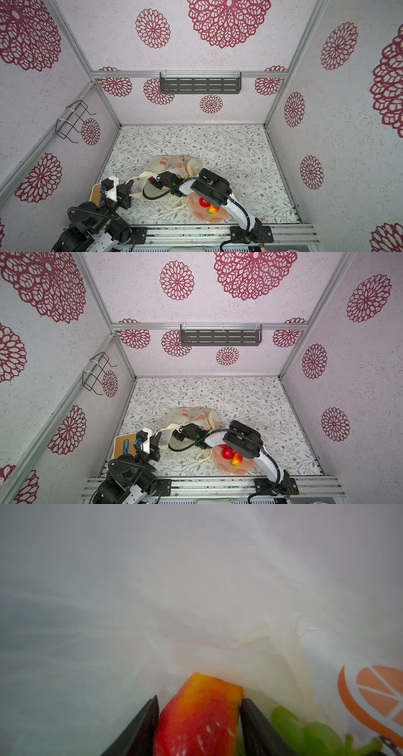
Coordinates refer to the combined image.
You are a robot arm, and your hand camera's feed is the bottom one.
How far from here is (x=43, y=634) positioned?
0.483ft

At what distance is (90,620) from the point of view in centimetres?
16.6

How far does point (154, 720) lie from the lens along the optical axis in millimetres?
86

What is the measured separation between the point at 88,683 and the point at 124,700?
3.7 centimetres

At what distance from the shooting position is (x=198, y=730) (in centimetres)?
7.0

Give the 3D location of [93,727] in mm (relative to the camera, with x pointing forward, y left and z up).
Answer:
(104, 78, -69)

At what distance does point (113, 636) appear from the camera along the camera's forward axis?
0.156m

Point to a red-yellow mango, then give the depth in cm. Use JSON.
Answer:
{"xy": [196, 720], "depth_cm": 7.4}

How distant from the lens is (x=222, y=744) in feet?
0.230

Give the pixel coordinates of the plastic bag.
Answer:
(218, 608)

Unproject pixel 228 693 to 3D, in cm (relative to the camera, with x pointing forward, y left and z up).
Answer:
(8.9, -1.8, -3.9)

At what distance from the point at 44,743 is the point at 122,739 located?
0.275ft

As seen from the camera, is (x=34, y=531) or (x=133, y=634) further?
(x=34, y=531)

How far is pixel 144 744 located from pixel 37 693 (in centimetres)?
11.1

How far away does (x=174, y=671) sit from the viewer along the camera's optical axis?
137 millimetres

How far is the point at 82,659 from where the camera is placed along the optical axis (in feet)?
0.445

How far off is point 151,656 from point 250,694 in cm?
10.3

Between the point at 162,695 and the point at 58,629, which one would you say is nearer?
the point at 162,695
